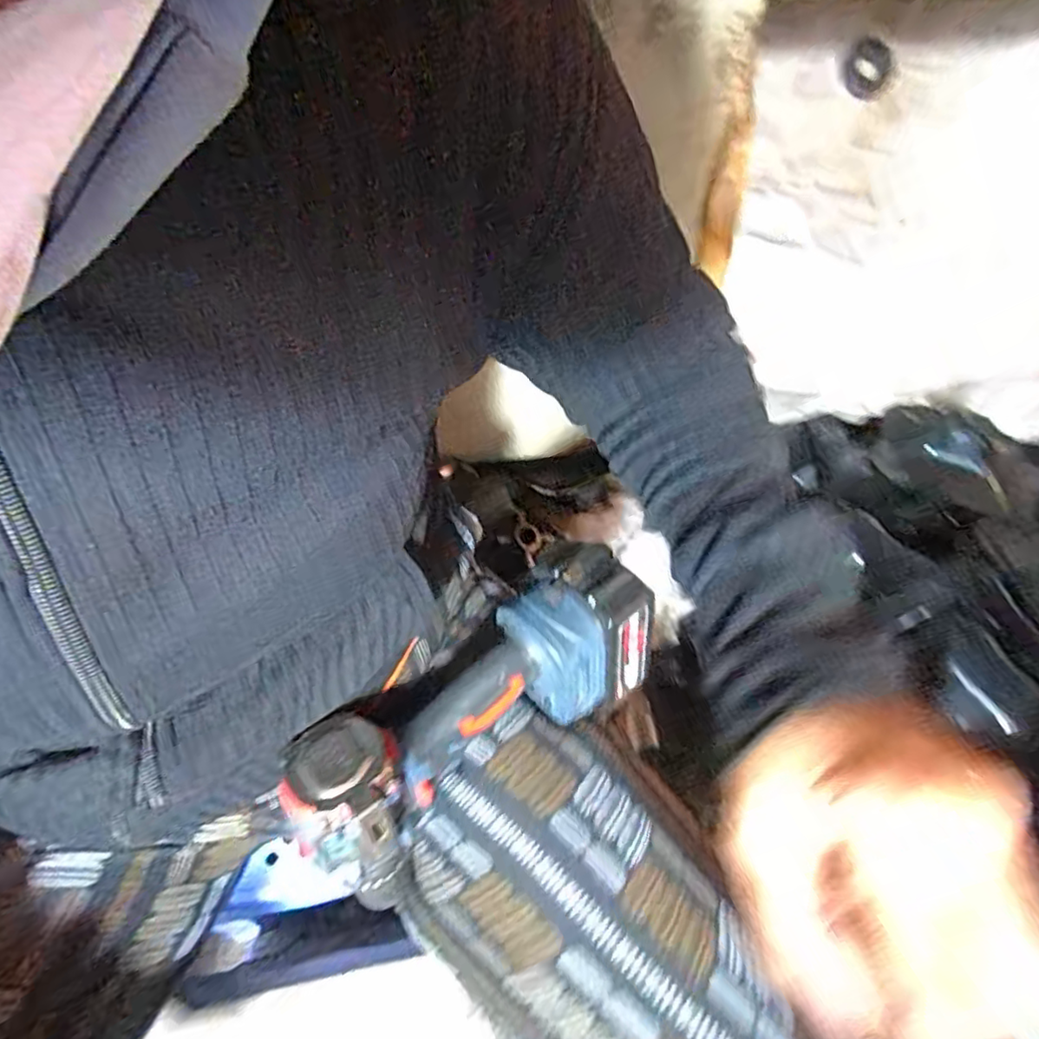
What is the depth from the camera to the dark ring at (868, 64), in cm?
80.0
